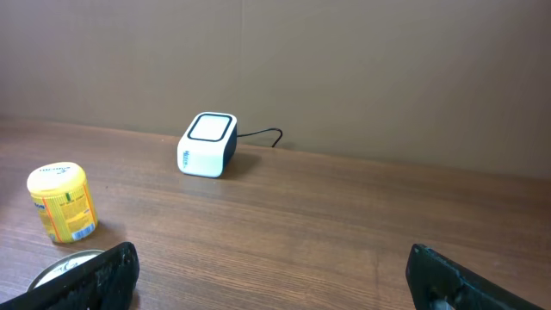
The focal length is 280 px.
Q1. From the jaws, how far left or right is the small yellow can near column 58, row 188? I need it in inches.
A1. left 10

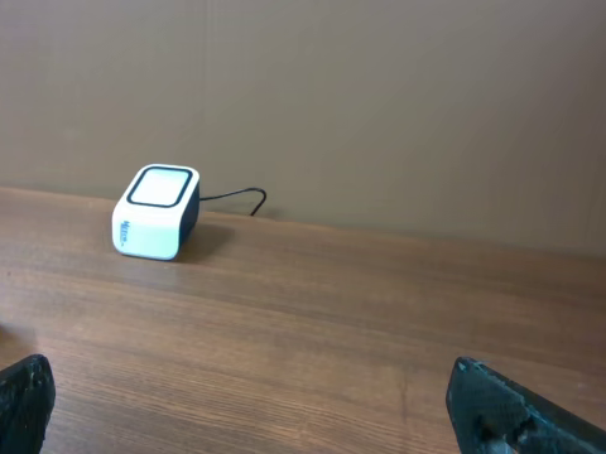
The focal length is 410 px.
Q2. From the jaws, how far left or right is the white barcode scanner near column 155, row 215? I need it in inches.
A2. left 5

